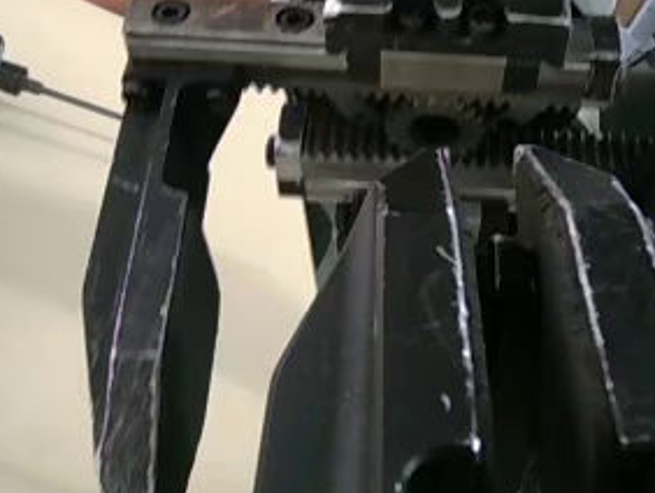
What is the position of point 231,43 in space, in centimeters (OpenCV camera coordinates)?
(-1.4, -2.9, 13.1)

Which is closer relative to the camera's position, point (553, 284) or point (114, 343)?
point (553, 284)

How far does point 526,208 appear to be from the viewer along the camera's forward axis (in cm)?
8.6

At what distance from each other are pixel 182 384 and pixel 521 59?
61 millimetres

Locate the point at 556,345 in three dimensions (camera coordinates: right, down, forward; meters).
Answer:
(0.017, 0.007, 0.070)

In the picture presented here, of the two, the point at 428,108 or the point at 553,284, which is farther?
the point at 428,108

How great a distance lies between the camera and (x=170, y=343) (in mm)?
114

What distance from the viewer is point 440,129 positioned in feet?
0.45

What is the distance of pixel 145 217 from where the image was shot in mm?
123

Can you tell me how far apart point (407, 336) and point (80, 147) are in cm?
42.4

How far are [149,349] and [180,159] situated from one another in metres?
0.03

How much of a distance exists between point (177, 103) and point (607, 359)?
3.55 inches

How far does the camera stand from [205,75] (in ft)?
0.45

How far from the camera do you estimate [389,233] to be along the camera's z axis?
7.3cm

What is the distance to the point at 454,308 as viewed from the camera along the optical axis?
66 millimetres

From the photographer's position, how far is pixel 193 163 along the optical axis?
138 millimetres

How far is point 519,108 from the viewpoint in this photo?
0.427 ft

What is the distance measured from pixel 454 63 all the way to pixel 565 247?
5.7 cm

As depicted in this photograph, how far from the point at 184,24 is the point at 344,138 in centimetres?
2.9

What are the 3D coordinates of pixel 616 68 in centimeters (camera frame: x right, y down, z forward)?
(4.0, -2.4, 12.2)
